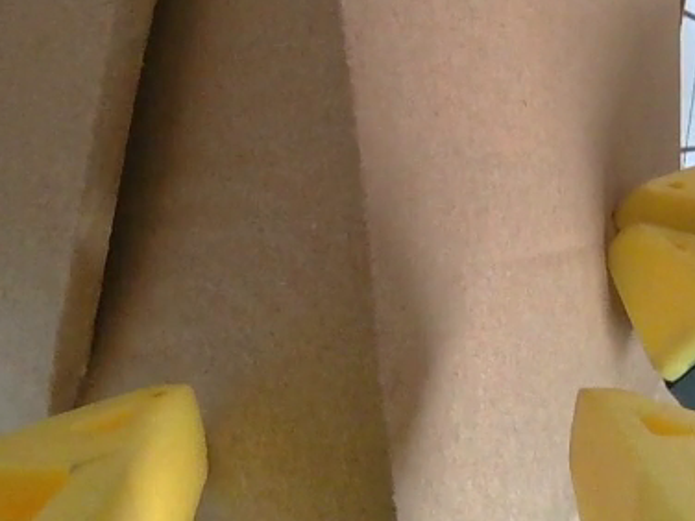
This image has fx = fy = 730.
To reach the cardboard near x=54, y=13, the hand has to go left.
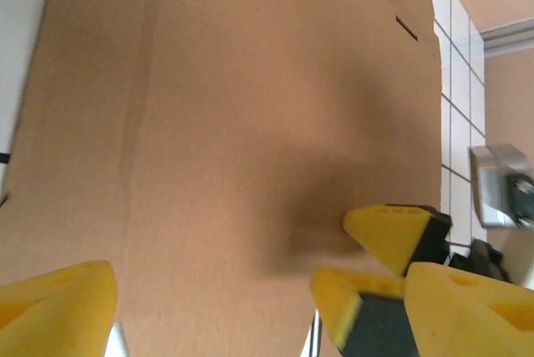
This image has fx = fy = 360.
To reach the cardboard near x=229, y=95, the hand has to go left.
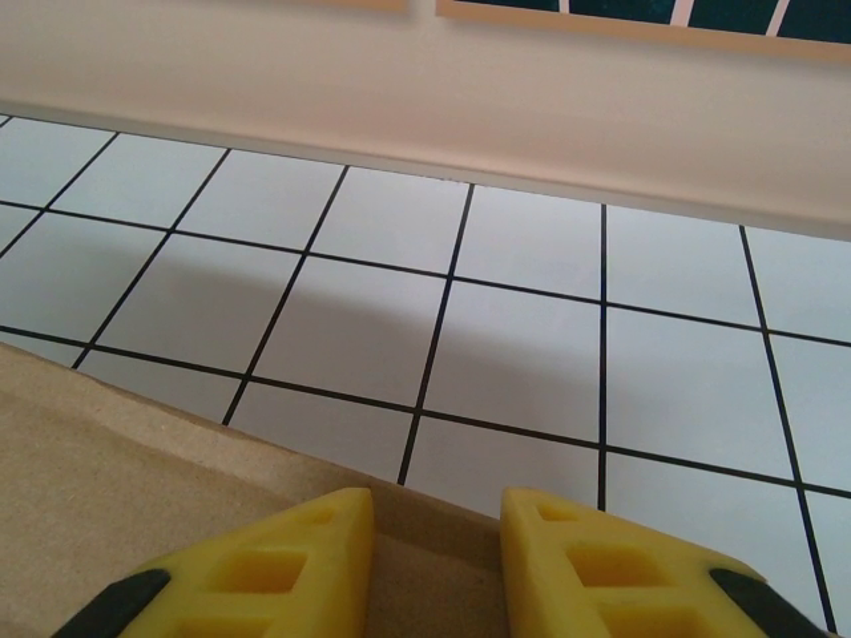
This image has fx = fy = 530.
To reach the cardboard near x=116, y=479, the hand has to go left.
